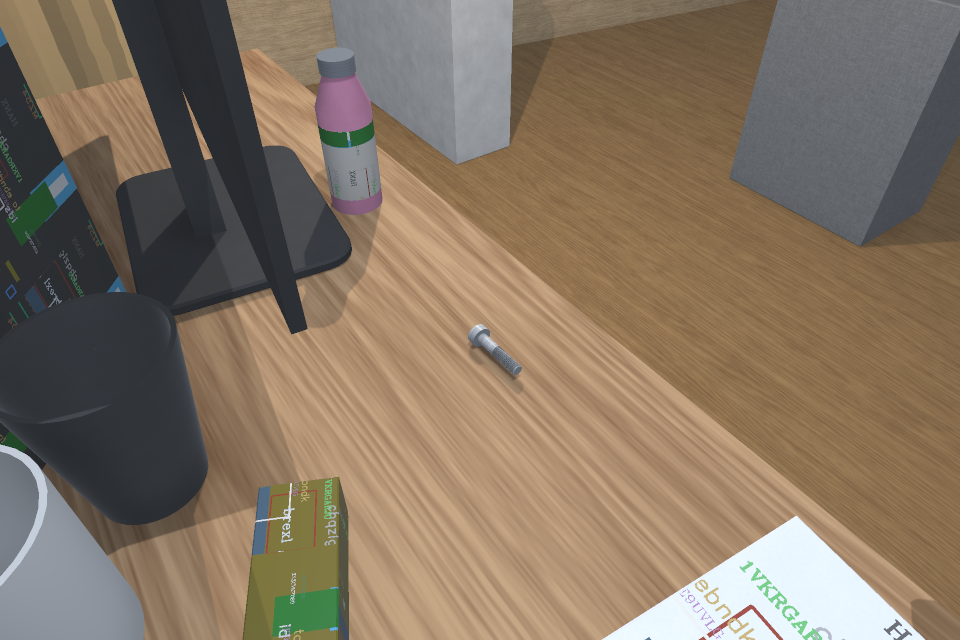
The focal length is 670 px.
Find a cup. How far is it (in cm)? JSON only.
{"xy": [121, 437], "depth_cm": 32.2}
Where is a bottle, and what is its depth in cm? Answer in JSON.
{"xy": [347, 134], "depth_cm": 55.8}
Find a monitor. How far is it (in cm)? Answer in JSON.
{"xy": [213, 239], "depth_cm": 56.7}
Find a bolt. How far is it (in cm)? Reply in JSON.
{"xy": [484, 340], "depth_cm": 47.3}
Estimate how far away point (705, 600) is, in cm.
15.0
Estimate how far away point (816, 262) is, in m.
1.930
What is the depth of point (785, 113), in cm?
200.7
